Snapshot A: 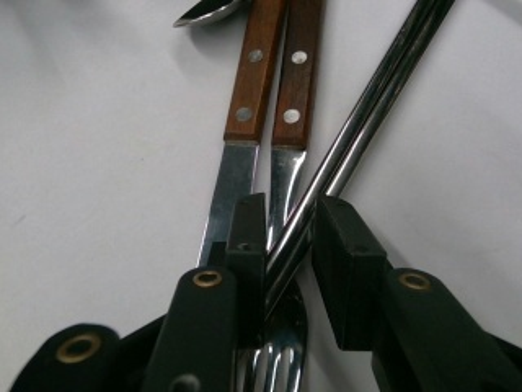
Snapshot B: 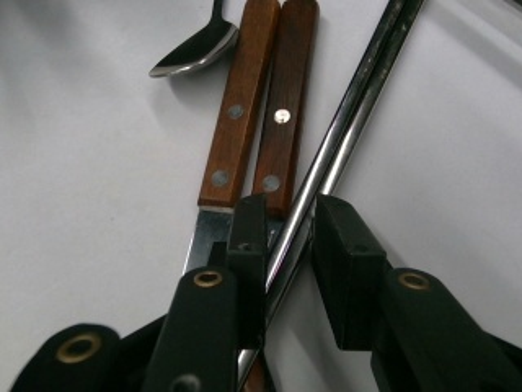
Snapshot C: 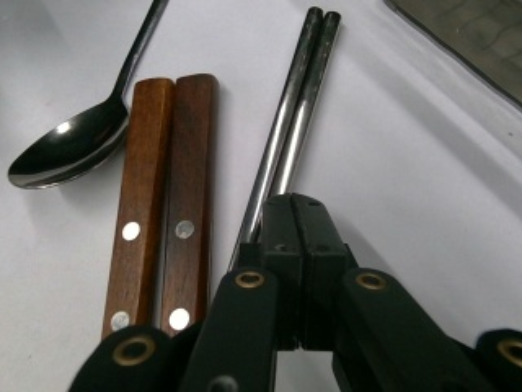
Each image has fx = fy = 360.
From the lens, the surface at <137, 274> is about 11cm away.
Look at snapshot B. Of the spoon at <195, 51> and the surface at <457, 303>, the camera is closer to the surface at <457, 303>.
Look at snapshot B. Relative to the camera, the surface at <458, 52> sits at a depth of 14cm.
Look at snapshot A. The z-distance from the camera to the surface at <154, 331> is 7cm.
